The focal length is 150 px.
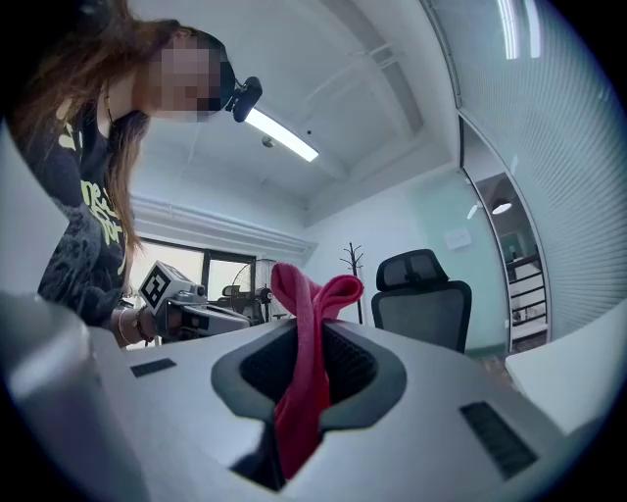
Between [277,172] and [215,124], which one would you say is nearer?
[215,124]

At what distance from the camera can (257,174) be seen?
106.70 inches

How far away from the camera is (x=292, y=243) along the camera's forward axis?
3036mm

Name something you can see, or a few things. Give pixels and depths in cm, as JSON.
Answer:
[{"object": "cloth", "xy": [309, 343], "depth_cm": 8.9}, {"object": "chair", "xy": [423, 294], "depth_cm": 64.5}]

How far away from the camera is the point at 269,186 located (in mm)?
3048

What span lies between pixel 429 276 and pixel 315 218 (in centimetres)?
294.0

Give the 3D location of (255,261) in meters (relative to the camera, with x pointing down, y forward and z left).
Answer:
(0.273, 2.754, 1.171)

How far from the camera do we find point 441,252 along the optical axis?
4.882 feet

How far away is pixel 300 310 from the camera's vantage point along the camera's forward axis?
97 millimetres

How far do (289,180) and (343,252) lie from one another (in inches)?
75.04

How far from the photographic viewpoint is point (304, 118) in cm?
181.2

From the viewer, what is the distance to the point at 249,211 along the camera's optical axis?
261.1cm

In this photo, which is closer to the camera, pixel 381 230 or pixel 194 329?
pixel 194 329

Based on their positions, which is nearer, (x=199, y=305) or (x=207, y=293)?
(x=199, y=305)

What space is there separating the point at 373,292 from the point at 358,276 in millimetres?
363

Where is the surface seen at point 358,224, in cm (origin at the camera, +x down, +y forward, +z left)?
(-40.5, 249.8, -74.5)

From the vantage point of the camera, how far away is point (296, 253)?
341.4 centimetres

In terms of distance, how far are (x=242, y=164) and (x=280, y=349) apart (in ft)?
10.433
